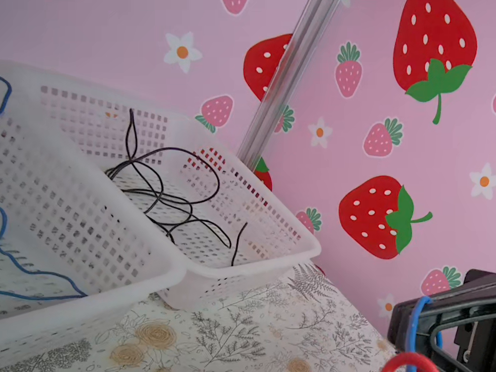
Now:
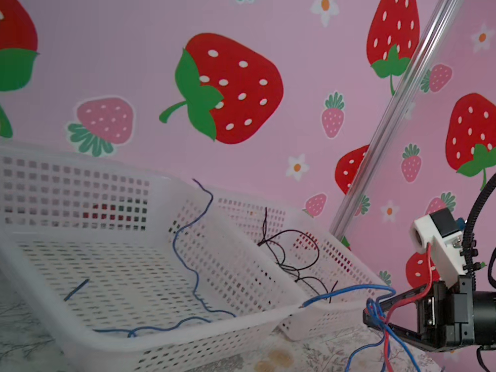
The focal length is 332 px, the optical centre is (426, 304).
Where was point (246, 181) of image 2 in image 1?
[94, 63]
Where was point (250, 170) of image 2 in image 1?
[97, 45]
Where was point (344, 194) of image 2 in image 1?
[258, 100]
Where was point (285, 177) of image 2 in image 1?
[164, 64]
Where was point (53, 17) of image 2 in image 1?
out of view
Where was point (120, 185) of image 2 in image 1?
out of view
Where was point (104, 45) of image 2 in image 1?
out of view
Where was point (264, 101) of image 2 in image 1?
out of view
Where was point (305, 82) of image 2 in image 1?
out of view
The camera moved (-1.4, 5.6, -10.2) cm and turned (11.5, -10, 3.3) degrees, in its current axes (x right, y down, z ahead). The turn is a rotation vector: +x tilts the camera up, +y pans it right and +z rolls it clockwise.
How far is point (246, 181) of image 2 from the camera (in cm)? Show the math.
Match in image 1: (94, 63)
Lens distortion: small, but non-square pixels can throw off triangulation
Estimated depth: about 72.0 cm
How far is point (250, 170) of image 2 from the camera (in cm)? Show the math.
Match in image 1: (97, 45)
Lens distortion: small, but non-square pixels can throw off triangulation
Estimated depth: about 71.4 cm
